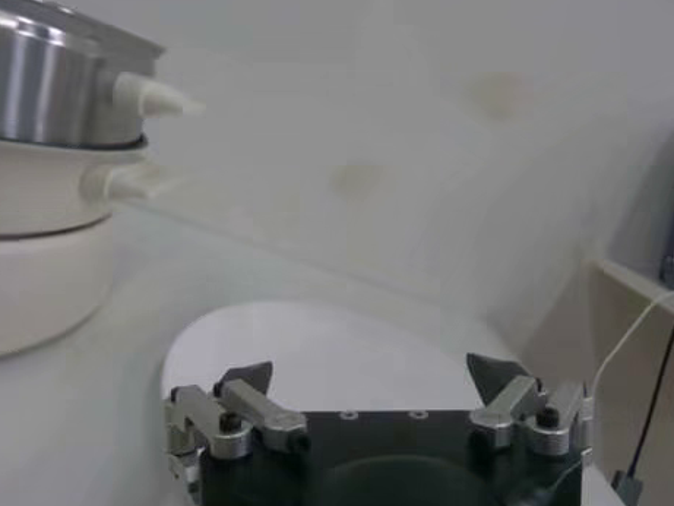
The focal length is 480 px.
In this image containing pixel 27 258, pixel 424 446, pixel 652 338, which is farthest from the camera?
pixel 652 338

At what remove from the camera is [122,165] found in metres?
0.333

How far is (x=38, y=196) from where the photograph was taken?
0.288 m

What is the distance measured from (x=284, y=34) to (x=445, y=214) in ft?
1.131

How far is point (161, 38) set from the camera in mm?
651

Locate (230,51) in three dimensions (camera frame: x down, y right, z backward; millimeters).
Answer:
(-273, -145, -659)

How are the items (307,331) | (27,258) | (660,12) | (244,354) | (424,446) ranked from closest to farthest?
(424,446), (27,258), (244,354), (307,331), (660,12)

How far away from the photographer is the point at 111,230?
1.250 ft

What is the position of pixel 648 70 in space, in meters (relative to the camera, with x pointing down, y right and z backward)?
(-0.271, 0.463, -0.698)

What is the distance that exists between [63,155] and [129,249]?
0.282 metres

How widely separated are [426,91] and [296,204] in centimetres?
24.9

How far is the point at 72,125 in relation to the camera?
0.288m

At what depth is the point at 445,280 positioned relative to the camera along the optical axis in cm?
75.8

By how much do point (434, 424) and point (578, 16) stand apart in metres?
0.722

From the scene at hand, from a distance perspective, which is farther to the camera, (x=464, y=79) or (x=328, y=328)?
(x=464, y=79)

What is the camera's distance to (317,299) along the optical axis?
1.985 ft

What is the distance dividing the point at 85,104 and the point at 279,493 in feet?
0.860

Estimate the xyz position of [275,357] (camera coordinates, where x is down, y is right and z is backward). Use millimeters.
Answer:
(92, -54, -426)

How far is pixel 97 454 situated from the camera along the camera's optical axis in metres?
0.276

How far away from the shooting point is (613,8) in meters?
0.675

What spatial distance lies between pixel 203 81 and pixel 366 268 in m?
0.354

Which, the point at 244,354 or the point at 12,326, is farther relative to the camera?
the point at 244,354

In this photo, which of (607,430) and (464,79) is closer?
(464,79)
